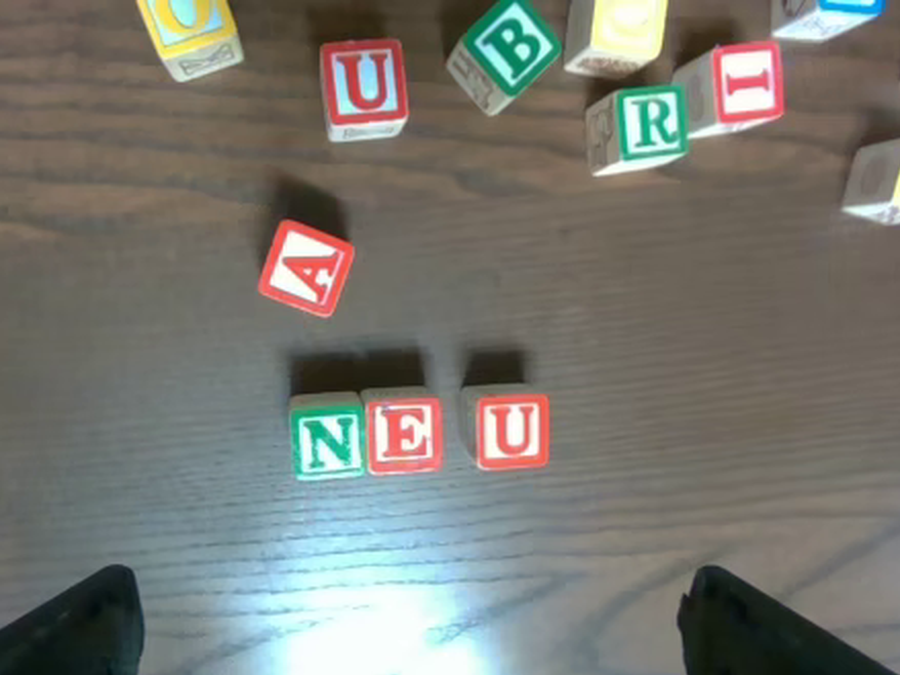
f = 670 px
Edge to edge, how wide is the green-lettered cube at column 326, row 417 in centimetres?
approximately 2.8 cm
The yellow-faced cube at column 181, row 37 and the green-lettered cube at column 326, row 417: distance in centimetres?
approximately 14.8 cm
camera to the yellow-faced cube at column 181, row 37 distance pls
I need it in centimetres.
approximately 23.6 cm
